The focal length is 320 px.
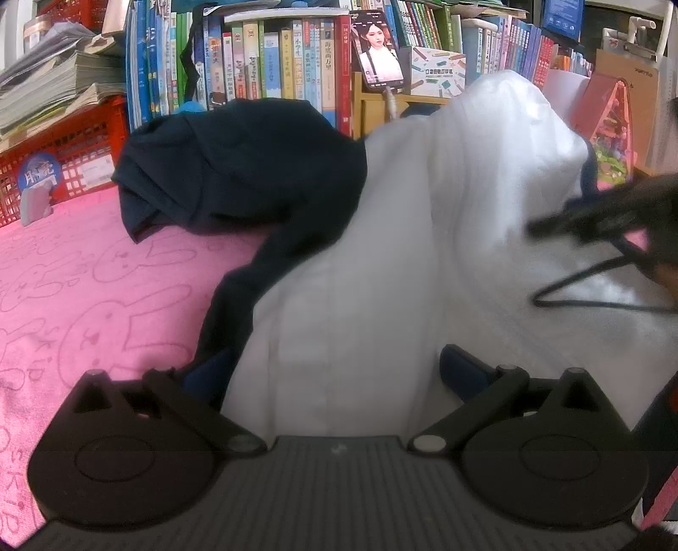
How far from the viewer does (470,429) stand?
0.06 meters

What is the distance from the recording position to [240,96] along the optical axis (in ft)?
1.40

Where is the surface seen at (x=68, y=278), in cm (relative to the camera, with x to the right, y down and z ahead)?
(-23.5, 0.3, 20.0)

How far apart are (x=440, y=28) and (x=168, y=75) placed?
19.70 inches

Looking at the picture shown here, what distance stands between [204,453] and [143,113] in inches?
18.78

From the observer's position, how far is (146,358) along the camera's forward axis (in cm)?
14.5

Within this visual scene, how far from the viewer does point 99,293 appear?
18.7 centimetres

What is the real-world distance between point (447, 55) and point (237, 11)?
1.184 ft

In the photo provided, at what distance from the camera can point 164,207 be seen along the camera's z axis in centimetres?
22.7

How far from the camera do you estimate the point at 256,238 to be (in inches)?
9.48

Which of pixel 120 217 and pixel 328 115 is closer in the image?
pixel 120 217

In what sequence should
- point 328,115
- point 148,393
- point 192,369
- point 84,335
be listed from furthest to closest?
point 328,115, point 84,335, point 192,369, point 148,393

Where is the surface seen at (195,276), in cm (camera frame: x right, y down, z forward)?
(-9.9, 0.1, 20.4)

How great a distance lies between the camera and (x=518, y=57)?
49.0cm

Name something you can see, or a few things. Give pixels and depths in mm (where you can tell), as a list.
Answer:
- pink blanket [85, 288]: 190 mm
- dark navy garment [237, 178]

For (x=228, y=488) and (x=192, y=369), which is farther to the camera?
(x=192, y=369)

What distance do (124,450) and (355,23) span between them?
0.59m

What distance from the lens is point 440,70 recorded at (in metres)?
0.46
